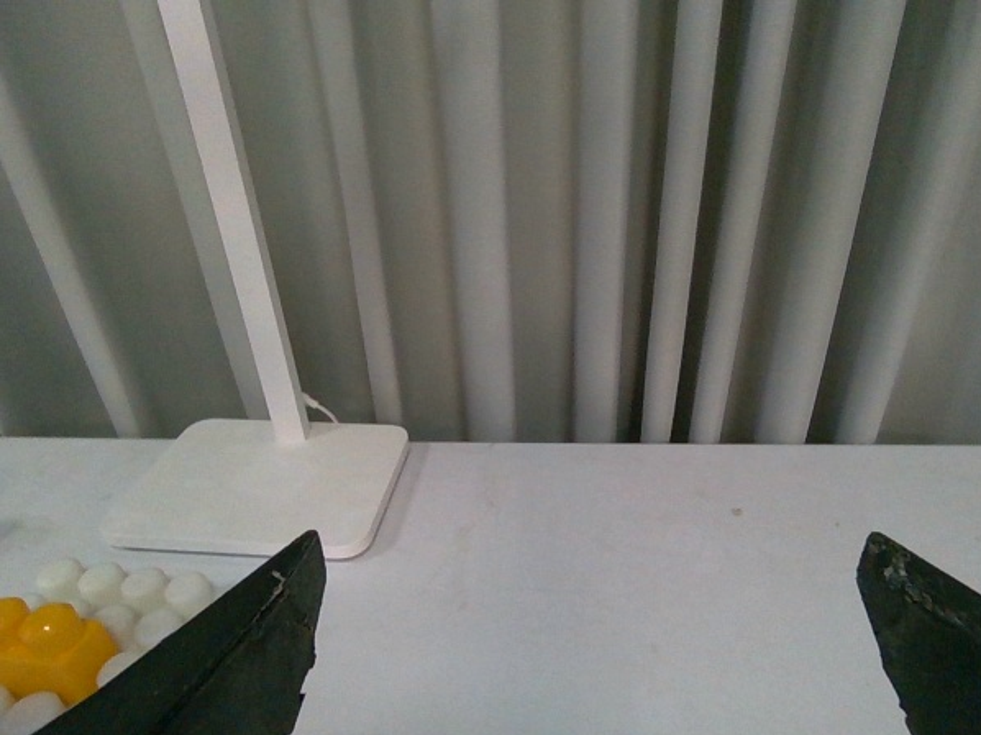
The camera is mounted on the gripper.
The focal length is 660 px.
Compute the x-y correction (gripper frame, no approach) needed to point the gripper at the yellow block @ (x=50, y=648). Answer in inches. left: 10.3 inches; down: 8.5 inches
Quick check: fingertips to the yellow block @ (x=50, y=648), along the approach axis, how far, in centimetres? approx. 15.6 centimetres
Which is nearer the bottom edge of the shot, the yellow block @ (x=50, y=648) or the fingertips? the yellow block @ (x=50, y=648)
